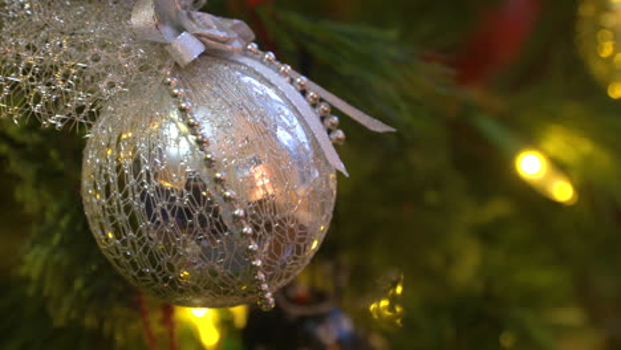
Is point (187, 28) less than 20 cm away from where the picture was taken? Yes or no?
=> no
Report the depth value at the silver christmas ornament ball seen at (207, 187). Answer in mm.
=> 276 mm.
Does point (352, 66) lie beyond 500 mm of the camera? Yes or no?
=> no
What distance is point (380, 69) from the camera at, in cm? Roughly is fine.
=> 34 cm.
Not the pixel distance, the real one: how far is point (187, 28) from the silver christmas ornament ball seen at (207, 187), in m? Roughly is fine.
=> It's about 0.05 m.
